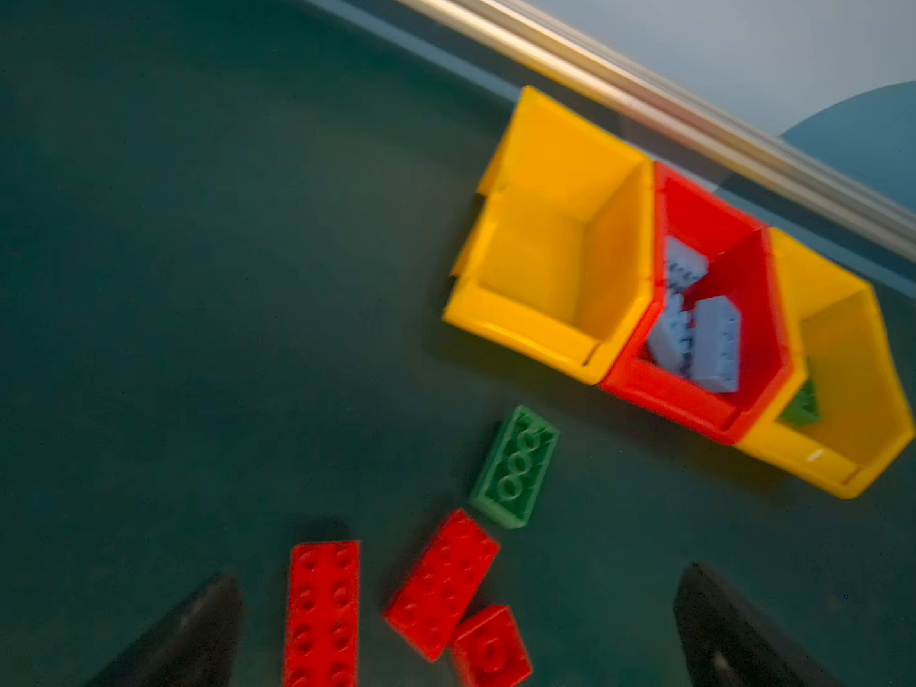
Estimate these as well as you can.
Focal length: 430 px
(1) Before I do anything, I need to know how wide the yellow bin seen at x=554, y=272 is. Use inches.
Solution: Something like 4.7 inches.
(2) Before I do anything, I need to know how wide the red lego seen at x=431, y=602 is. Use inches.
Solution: Something like 1.3 inches.
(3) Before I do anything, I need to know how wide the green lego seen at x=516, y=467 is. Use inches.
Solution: Something like 1.5 inches.
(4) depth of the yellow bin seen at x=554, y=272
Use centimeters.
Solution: It's roughly 36.8 centimeters from the lens.
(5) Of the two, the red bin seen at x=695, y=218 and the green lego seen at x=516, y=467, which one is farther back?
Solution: My answer is the red bin.
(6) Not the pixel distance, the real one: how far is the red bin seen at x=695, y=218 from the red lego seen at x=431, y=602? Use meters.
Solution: I get 0.351 meters.
